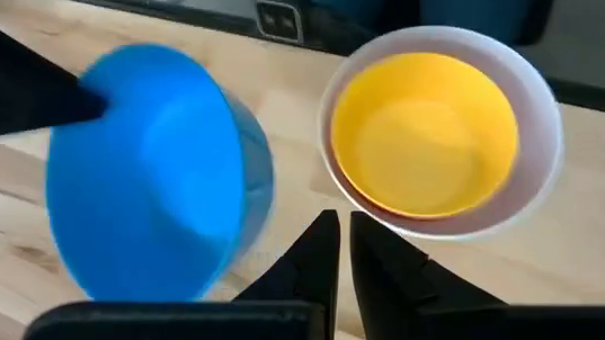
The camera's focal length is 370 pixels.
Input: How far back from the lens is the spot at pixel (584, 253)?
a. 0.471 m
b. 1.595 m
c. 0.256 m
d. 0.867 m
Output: c
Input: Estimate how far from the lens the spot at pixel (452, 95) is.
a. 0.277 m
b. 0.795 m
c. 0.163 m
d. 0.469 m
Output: a
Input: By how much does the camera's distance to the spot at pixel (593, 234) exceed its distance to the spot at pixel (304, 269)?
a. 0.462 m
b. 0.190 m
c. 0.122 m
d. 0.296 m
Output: b
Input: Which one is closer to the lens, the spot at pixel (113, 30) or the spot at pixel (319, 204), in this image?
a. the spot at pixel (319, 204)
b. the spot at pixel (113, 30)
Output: a
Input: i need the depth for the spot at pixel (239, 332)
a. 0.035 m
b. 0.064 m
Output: a
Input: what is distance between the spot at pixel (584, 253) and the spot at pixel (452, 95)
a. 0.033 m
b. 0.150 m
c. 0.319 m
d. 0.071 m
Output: b
